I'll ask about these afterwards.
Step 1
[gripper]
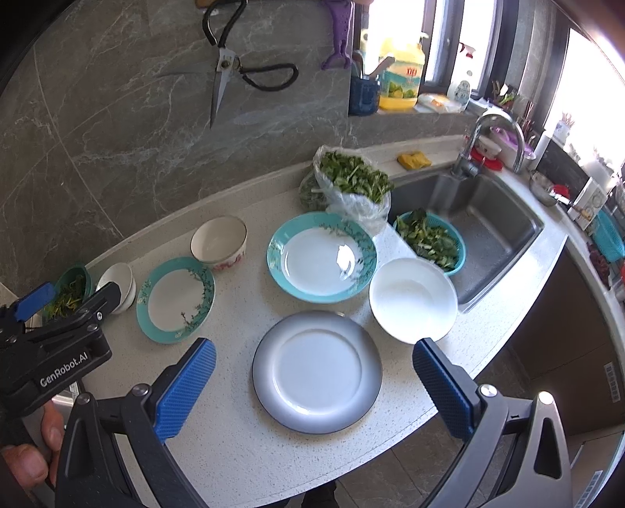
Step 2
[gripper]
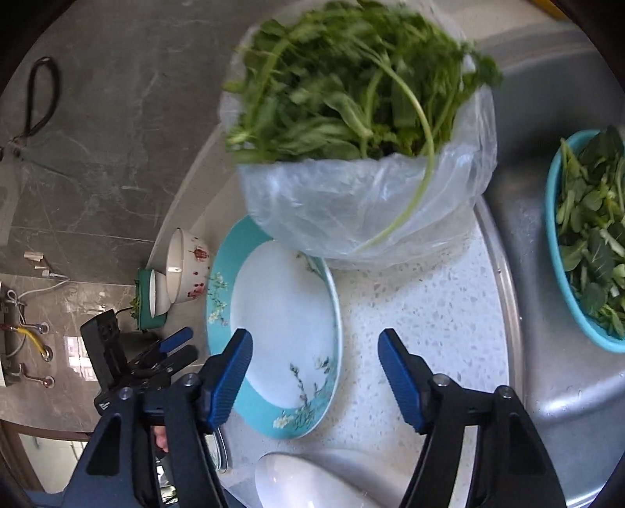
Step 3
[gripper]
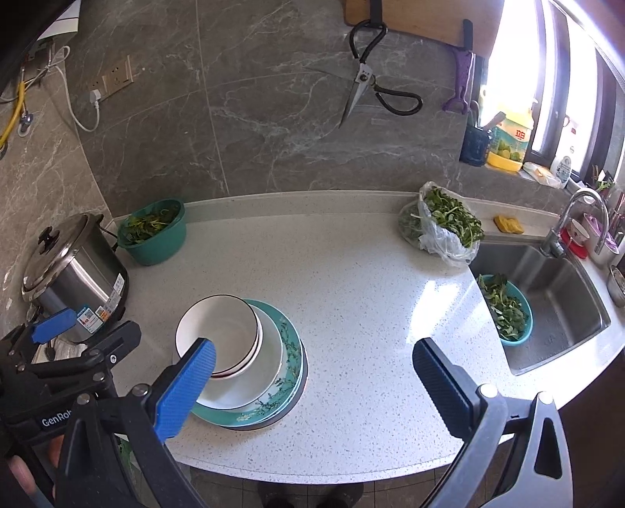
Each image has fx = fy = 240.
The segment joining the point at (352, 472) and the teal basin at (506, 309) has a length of 24.3in.
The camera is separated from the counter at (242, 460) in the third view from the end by 10.5in.
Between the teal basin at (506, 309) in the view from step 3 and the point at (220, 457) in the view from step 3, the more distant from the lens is the teal basin at (506, 309) in the view from step 3.
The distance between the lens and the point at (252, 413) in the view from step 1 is 12.4in.
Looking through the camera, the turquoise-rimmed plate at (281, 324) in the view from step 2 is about 8.7in away.
